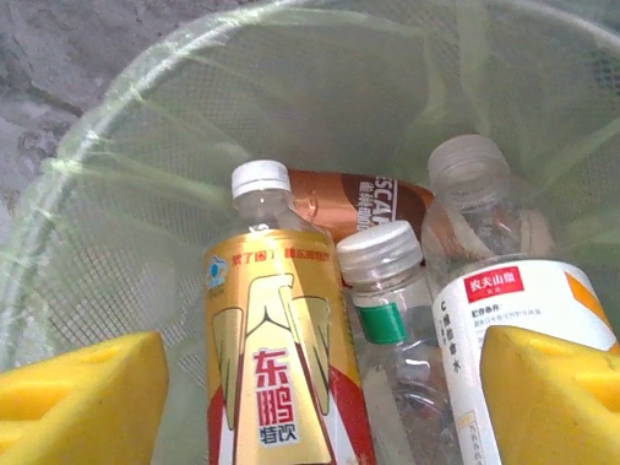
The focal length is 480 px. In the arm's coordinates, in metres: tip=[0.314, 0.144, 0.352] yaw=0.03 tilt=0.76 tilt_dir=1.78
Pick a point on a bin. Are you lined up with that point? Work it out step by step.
Bin: pixel (293, 85)
Spot straight below the gripper: (373, 333)
Gap right in the picture ≈ -0.028 m
Gap up in the picture ≈ 0.108 m
Picture right, in the arm's axes = (cos(yaw), sin(yaw)) = (cos(0.03), sin(0.03)) = (1.000, 0.030)
Picture up, in the arm's axes = (-sin(yaw), cos(yaw)) = (-0.030, 1.000)
Move = gap right · picture right + gap up · picture up = -0.028 · (1.000, 0.030) + 0.108 · (-0.030, 1.000) = (-0.031, 0.107) m
New position = tip + move = (0.314, 0.144) + (-0.031, 0.107) = (0.283, 0.251) m
Length of the move = √((-0.031)² + 0.107²) = 0.111 m
Lined up (within 0.02 m)? 0.111 ≥ 0.02, so no
